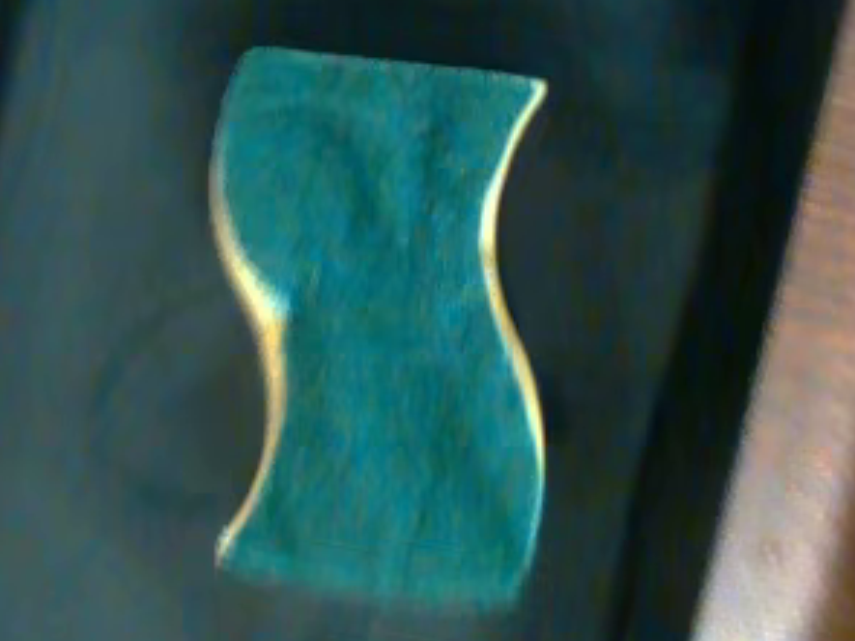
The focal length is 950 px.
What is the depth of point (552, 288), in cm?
23.3
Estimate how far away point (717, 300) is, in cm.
23.4
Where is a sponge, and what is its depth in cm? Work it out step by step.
Location: (366, 143)
Edge pixels: (378, 62), (378, 598)
Apparent span = 598 − 62 = 536 px
Real span ≈ 11.4 cm
Depth = focal length × real span / apparent span = 950 × 11.4 / 536 = 20.2 cm
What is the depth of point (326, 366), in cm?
20.1
